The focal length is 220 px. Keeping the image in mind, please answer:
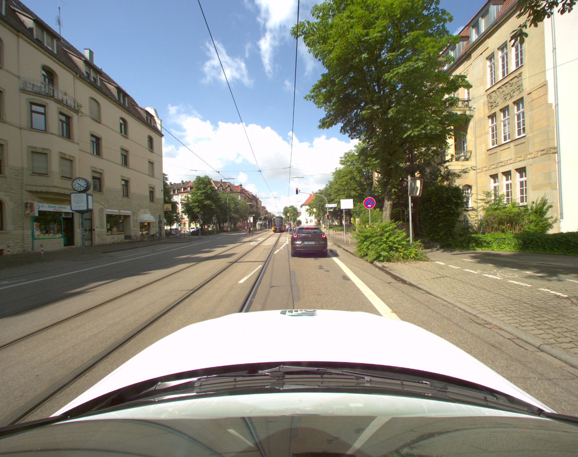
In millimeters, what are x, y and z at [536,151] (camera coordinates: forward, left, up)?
(11970, -13747, 4224)

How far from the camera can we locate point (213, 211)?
52780mm

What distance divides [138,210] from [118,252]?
11669 mm

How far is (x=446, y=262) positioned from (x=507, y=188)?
11139mm

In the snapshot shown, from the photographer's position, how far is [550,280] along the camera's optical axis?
16.5ft

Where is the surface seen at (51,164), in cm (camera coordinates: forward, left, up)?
(1681, 1727, 458)

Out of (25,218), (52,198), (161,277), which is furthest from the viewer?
(52,198)

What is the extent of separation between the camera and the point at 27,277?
29.3 ft

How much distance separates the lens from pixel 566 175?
1143 centimetres

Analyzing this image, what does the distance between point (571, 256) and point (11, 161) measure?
30.6 metres

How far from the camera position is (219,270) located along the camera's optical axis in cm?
805

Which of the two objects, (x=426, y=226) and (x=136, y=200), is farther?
(x=136, y=200)

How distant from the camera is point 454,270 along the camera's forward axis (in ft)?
22.1

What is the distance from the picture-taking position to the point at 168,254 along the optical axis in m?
15.0

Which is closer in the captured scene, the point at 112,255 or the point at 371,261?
the point at 371,261

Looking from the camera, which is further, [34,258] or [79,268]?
[34,258]

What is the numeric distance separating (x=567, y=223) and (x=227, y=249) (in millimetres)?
19403

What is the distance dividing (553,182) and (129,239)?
3574 cm

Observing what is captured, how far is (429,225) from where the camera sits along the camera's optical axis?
11586mm

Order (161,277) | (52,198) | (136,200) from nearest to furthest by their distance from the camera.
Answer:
(161,277) < (52,198) < (136,200)

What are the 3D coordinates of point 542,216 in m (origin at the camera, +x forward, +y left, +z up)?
(11.74, -13.71, 0.63)

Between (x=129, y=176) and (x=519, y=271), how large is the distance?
33134 millimetres

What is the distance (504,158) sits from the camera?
1382 centimetres
